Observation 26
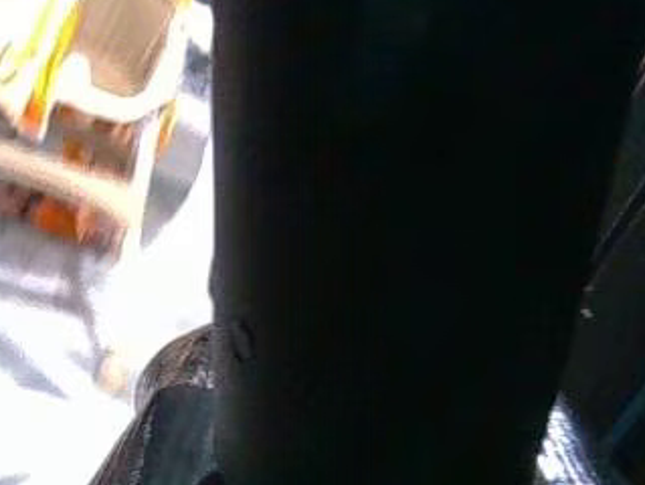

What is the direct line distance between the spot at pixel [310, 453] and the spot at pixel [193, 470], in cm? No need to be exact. 1 centimeter
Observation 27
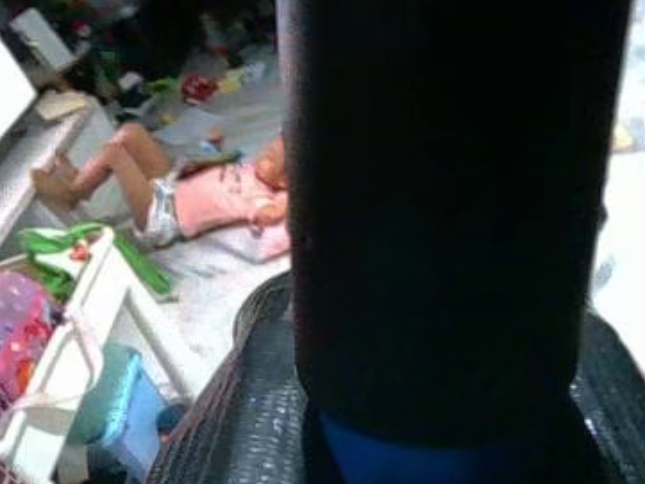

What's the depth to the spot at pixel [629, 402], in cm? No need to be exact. 6 centimeters
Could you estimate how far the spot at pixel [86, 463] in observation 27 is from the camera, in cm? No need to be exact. 114 centimeters
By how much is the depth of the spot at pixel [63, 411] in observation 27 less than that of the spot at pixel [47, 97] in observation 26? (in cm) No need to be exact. 55 centimeters
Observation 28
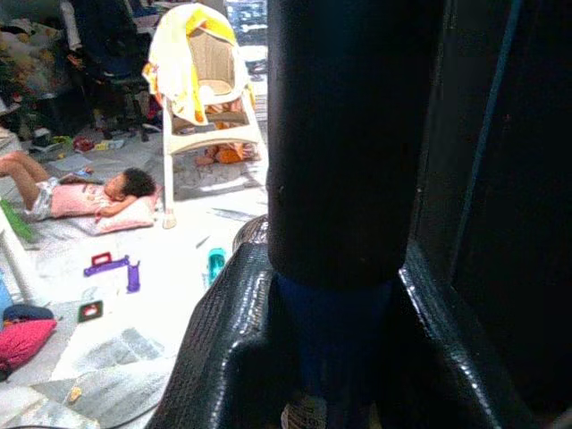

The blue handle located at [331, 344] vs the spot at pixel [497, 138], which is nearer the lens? The blue handle located at [331, 344]
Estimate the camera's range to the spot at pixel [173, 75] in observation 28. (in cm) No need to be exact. 156 centimeters
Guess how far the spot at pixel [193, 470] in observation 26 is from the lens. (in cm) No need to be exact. 6 centimeters
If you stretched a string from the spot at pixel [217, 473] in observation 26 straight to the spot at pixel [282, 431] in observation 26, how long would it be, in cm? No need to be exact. 1 centimeter
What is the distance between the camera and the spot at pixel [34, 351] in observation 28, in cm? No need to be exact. 103 centimeters
